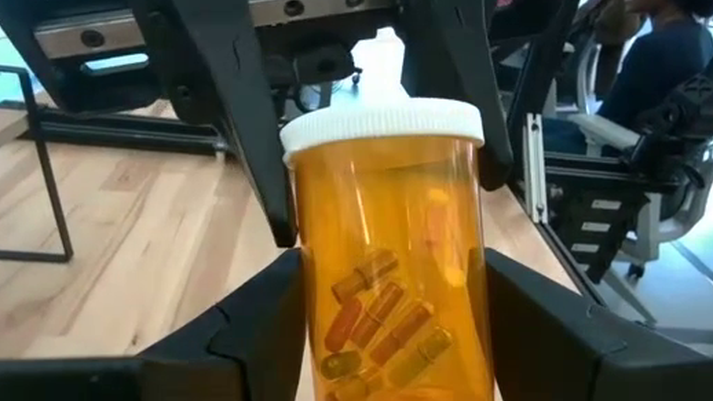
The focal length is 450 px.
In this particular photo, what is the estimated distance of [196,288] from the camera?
1.335 feet

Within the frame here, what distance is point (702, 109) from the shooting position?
2.041 ft

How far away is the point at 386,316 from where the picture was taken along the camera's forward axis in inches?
3.38

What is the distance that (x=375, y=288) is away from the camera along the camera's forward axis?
8.6 cm

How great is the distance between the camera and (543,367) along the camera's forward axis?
7.3 cm

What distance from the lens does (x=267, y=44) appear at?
155 millimetres

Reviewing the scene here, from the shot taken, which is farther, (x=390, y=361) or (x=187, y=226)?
(x=187, y=226)

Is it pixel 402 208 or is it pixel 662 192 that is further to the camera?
pixel 662 192

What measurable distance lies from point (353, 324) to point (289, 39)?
0.354ft

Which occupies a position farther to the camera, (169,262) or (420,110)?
(169,262)

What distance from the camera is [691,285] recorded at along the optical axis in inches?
73.55

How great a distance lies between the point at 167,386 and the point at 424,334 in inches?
2.14

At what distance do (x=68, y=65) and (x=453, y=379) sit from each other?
0.470 ft

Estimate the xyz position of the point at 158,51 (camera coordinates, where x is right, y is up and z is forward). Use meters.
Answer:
(-0.056, 0.042, 0.124)

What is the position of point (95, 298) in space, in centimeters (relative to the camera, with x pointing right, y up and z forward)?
(-22.6, -8.4, 37.9)

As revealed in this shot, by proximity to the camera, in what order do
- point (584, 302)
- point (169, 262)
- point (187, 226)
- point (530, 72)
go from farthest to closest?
point (530, 72) > point (187, 226) > point (169, 262) > point (584, 302)

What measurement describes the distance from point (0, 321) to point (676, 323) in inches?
77.52

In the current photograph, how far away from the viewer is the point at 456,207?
8.9 centimetres

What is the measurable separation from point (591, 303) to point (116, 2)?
148 millimetres

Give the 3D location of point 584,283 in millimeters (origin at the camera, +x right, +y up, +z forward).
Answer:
(250, -91, 495)

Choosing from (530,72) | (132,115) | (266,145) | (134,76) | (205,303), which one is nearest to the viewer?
(266,145)

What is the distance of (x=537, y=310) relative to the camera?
7.5 centimetres

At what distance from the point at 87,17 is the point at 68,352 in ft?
0.98
